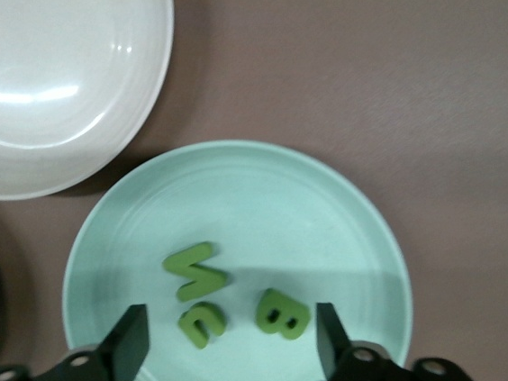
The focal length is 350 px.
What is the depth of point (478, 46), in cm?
19.6
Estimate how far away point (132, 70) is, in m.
0.196
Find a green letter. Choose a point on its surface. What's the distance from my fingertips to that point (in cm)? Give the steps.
Where the fingertips would meet: pixel (232, 313), depth: about 16.4 cm
Green letter: pixel (284, 315), depth: about 20.6 cm
Ahead = object depth - fingertip depth = 20.6 - 16.4 = 4.2 cm
Right of the fingertips: about 2.8 cm
Down from the fingertips: about 1.6 cm
Straight-line distance = sqrt(ahead^2 + right^2 + down^2) = sqrt(4.2^2 + 2.8^2 + 1.6^2) = 5.3 cm
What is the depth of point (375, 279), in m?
0.201
